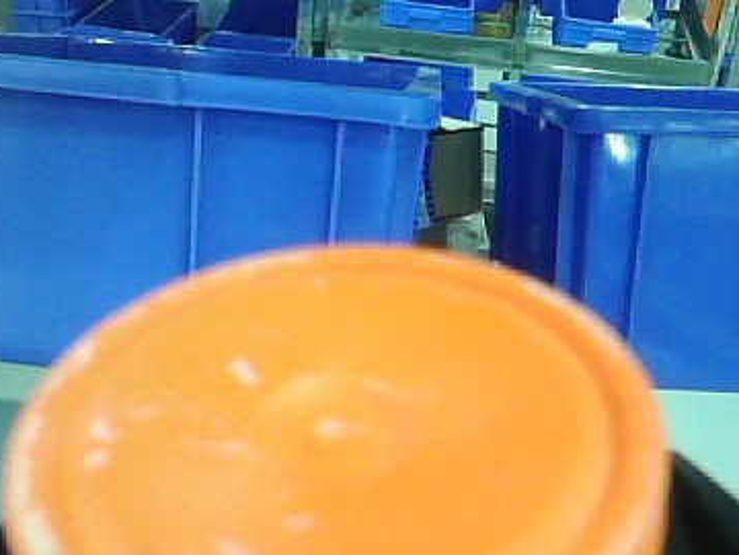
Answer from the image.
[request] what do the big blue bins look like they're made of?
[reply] they look like they're made of plastic.
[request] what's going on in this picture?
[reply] a round orange object fills the foreground, with two big blue bins behind it and metal shelving holding more blue bins in the background.
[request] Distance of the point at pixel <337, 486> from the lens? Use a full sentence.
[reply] The estimated depth of the point at pixel <337, 486> from the camera is 7.5 cm.
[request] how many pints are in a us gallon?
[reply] 8 pints
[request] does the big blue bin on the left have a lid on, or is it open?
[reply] it's open at the top
